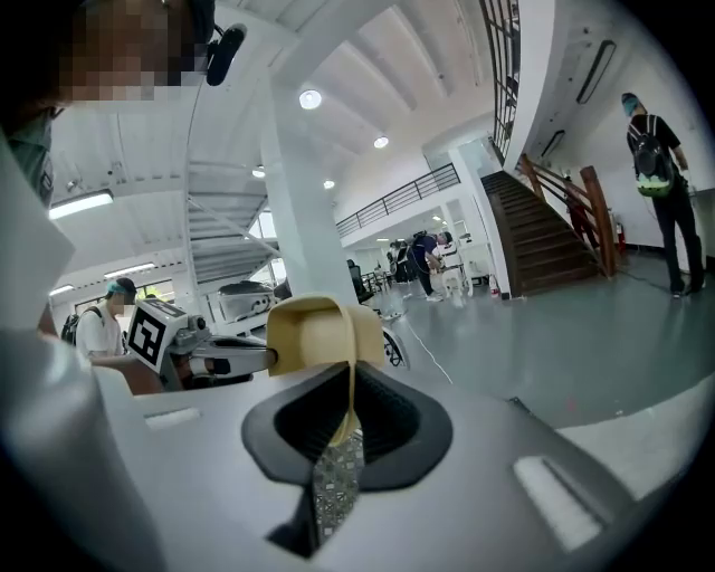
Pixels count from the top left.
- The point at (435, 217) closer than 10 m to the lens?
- yes
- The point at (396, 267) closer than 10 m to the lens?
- yes
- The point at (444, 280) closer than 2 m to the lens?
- no
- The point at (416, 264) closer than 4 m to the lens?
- yes
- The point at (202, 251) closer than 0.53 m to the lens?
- no
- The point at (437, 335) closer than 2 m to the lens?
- yes
